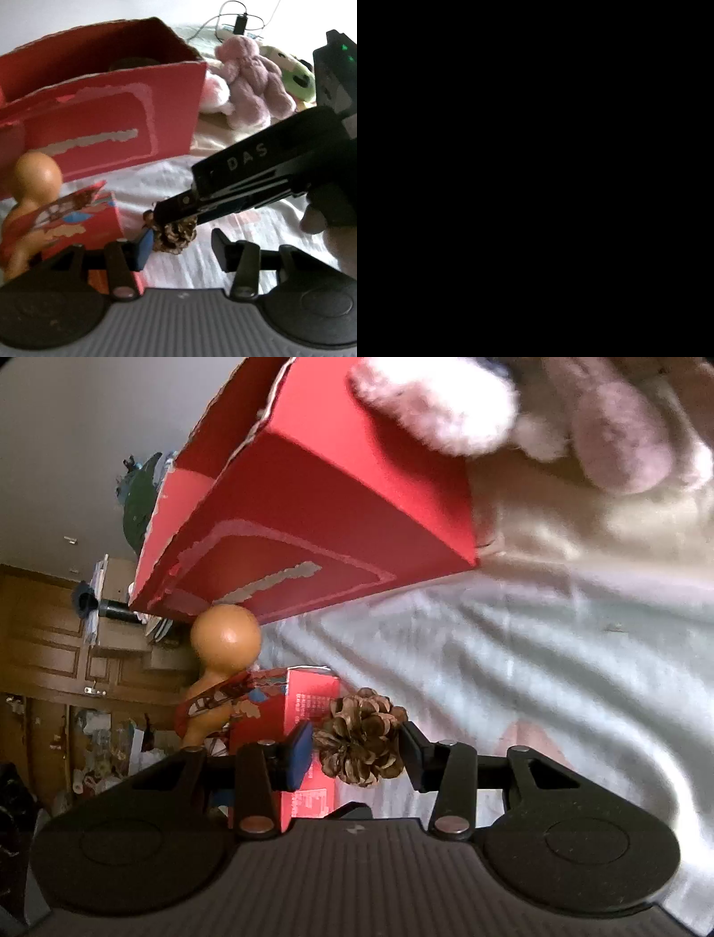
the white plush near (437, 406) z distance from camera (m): 0.086
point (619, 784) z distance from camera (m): 0.096
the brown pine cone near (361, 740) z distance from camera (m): 0.140
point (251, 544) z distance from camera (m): 0.150
